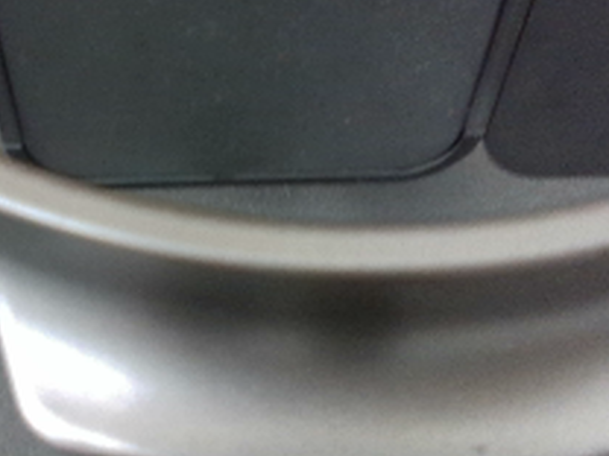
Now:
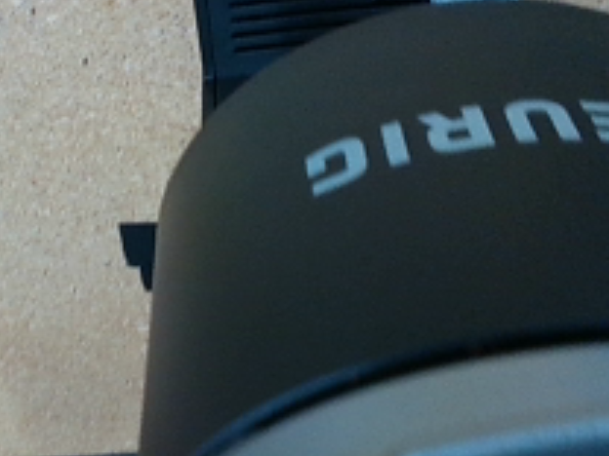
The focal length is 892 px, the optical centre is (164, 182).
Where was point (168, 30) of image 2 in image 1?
out of view
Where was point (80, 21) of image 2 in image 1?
out of view
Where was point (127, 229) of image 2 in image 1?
out of view
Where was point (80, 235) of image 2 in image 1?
out of view
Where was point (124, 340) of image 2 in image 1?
out of view
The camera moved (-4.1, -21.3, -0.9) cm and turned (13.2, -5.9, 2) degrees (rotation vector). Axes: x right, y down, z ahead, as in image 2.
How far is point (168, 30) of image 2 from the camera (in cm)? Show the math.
Same point in image 1: out of view, so can't triangulate
Depth ~ 37.7 cm
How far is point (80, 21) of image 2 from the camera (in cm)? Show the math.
Same point in image 1: out of view, so can't triangulate
Depth ~ 37.7 cm
